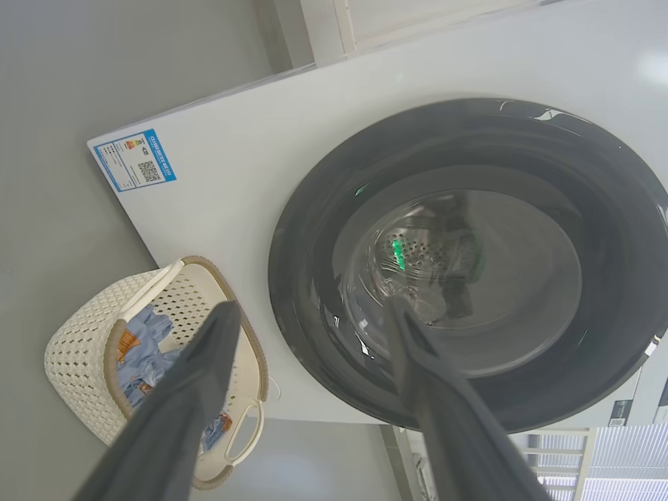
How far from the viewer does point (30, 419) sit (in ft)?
1.179

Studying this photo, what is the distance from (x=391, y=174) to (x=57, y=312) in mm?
400

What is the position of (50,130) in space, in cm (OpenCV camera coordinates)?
(-33.7, -14.3, 41.4)

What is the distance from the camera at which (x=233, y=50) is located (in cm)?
72.8

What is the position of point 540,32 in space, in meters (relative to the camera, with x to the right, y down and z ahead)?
(0.171, -0.182, 0.304)

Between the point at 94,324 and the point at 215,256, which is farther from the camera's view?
the point at 215,256

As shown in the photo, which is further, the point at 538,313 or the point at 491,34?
the point at 538,313

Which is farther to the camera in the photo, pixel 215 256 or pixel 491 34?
pixel 215 256

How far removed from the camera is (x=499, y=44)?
0.314 meters

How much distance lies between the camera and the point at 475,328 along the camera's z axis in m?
0.531

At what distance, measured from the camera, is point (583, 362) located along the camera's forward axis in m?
0.453

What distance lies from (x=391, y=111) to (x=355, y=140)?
0.151 ft

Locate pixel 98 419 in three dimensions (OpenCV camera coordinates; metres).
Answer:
(-0.248, 0.179, 0.376)

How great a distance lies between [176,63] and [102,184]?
0.965 feet

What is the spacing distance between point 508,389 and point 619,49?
405 millimetres

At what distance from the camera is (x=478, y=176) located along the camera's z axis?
1.247 feet

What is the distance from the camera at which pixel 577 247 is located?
1.359 ft

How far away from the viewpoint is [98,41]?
1.632 feet

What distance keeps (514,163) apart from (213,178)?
0.324m

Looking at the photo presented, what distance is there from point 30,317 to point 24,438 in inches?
4.76

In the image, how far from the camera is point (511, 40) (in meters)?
0.311
